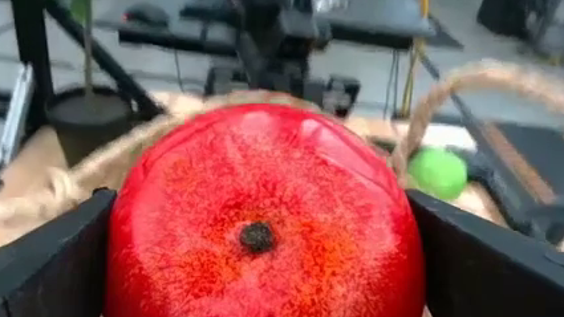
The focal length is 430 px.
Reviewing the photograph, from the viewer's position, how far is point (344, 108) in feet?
1.760

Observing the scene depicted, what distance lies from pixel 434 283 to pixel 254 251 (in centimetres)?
4.2

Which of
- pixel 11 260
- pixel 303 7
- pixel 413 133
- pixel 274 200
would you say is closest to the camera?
pixel 11 260

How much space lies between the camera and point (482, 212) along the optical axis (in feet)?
2.184

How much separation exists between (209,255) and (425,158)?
607mm

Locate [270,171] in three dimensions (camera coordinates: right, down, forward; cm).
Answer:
(-0.3, 0.3, 8.8)

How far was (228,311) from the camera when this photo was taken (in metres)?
0.076

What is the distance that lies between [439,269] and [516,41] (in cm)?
508.6

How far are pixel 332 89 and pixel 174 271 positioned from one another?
1.527 ft

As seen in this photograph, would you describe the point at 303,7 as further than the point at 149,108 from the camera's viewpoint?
No

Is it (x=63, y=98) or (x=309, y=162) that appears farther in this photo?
(x=63, y=98)

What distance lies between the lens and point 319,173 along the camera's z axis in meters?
0.090

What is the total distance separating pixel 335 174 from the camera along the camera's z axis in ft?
0.296

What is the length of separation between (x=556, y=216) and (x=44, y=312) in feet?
2.321

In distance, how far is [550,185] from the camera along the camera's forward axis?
2379mm

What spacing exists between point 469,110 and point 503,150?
485 mm

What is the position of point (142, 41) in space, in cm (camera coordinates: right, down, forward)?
(-32.6, -27.3, 95.6)

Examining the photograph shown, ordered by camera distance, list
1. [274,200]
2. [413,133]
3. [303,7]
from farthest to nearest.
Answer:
1. [303,7]
2. [413,133]
3. [274,200]

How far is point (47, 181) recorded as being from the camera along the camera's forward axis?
563 mm

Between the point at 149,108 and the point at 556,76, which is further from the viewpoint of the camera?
the point at 556,76

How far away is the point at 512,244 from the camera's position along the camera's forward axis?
0.081 meters

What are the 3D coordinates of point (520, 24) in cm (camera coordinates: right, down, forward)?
(234.4, -133.7, 449.8)

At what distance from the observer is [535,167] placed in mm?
2500
